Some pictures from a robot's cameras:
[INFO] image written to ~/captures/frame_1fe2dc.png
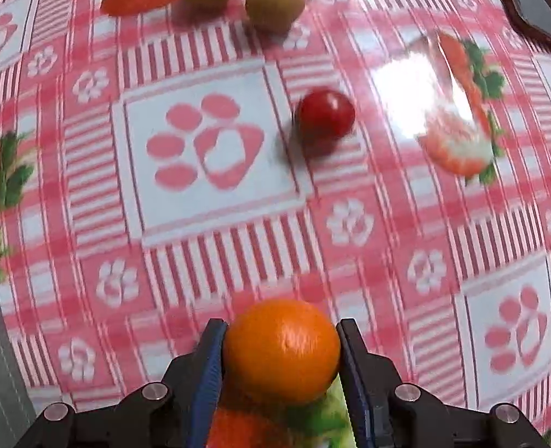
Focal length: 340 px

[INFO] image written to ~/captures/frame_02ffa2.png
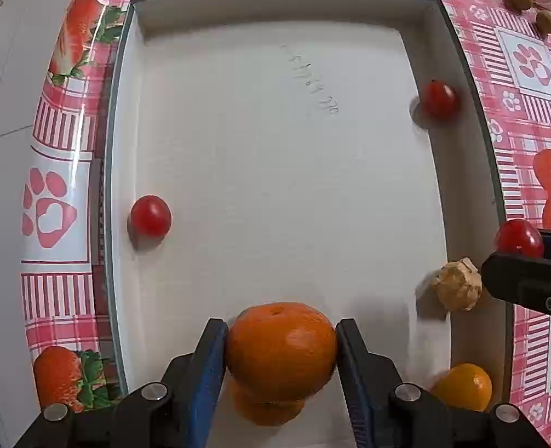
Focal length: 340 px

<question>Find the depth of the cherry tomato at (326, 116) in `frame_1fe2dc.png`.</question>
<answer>It's about 12.5 cm away.</answer>
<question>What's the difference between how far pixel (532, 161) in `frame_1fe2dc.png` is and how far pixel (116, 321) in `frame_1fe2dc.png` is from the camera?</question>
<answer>About 2.6 cm further away.</answer>
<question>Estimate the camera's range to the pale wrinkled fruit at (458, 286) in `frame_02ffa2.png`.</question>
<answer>16.4 cm, roughly.</answer>
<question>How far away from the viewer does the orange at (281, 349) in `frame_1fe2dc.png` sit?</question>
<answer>About 9.3 cm.</answer>
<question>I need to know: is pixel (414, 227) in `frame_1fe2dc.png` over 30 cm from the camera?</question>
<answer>No</answer>
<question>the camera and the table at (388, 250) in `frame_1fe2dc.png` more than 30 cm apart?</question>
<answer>No</answer>
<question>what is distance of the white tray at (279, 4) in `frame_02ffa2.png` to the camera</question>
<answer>Estimated at 19.6 cm.</answer>
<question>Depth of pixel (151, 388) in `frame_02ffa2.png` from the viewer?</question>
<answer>7.6 cm or so.</answer>
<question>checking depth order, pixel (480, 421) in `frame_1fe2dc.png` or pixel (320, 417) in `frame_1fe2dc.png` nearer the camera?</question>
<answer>Pixel (480, 421) in `frame_1fe2dc.png` is in front.</answer>
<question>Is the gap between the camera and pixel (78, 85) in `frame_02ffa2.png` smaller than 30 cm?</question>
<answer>Yes</answer>
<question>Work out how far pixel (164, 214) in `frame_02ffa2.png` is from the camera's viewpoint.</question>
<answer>About 17.3 cm.</answer>
